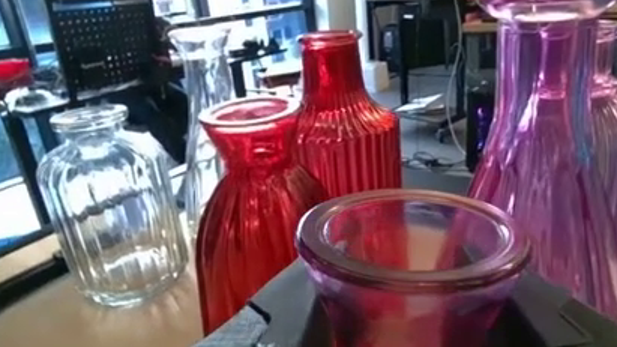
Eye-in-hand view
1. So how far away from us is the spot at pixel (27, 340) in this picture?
25 cm
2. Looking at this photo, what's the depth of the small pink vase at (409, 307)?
7 cm
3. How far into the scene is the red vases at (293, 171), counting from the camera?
18 cm
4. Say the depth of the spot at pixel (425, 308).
7 cm
